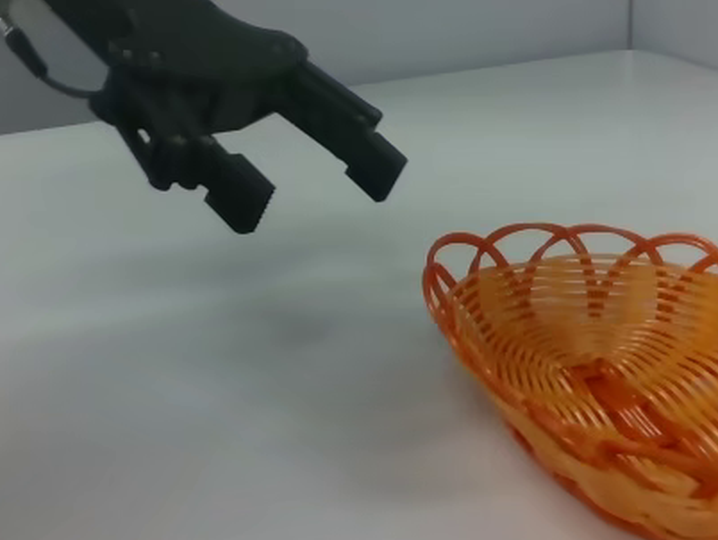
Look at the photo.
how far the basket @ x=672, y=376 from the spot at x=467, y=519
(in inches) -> The distance is about 3.7 inches.
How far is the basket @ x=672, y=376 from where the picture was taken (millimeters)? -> About 368 millimeters from the camera.
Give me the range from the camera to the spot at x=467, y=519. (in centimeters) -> I'd say 32.0 centimeters.
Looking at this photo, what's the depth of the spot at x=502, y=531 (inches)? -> 12.4 inches from the camera.
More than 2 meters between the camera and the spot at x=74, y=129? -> No
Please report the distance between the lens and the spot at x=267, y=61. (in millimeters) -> About 373 millimeters from the camera.
